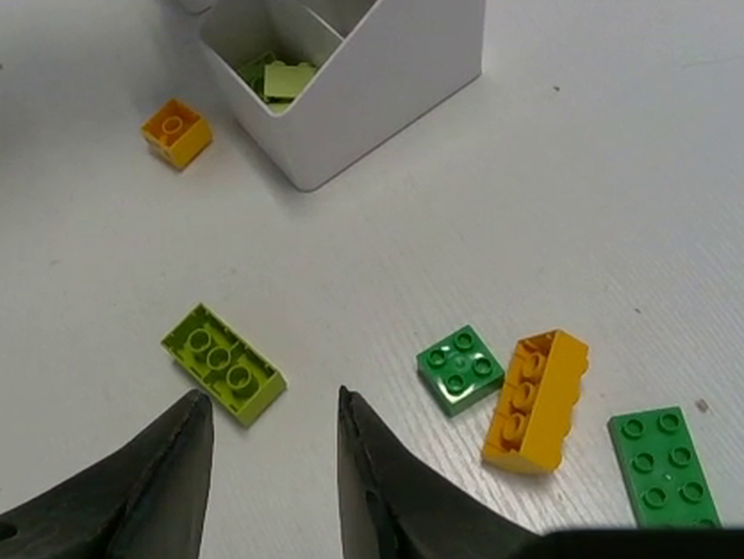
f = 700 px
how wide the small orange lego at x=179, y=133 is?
It measures about 38 mm.
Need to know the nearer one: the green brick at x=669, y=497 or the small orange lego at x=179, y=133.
That would be the green brick.
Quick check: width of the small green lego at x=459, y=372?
Close to 33 mm.
